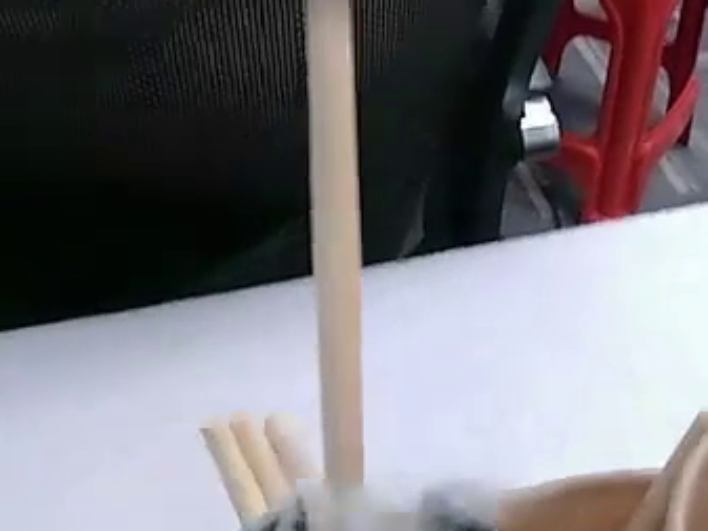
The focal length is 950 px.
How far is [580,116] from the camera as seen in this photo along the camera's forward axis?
158.0cm

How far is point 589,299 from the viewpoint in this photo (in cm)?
42.6

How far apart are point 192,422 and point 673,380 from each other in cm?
20.1

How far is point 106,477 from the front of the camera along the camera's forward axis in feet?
1.208

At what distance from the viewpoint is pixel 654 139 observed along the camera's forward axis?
4.861 ft

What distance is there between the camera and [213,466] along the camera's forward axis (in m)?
0.370

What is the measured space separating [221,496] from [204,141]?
0.218m

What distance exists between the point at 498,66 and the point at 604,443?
0.320 meters

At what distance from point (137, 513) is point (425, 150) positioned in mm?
346

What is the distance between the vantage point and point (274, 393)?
0.394m

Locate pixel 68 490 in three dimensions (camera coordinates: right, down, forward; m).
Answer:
(-0.111, 0.087, 0.365)

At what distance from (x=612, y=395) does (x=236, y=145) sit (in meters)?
0.242

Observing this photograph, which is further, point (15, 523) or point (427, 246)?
point (427, 246)

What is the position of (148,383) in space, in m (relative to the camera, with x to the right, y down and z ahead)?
(-0.087, 0.050, 0.400)

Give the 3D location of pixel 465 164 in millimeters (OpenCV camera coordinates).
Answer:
(81, -73, 696)

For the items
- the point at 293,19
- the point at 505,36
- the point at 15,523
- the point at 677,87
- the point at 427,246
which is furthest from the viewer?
the point at 677,87

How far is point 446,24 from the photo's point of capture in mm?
515

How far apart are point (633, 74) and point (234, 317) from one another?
1070 mm

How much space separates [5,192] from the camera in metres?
0.538

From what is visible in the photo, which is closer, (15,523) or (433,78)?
(15,523)

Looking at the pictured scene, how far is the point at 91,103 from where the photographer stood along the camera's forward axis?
0.475 meters

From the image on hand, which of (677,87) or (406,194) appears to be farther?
(677,87)

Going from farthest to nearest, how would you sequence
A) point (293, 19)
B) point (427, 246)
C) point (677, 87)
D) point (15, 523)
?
point (677, 87)
point (427, 246)
point (293, 19)
point (15, 523)
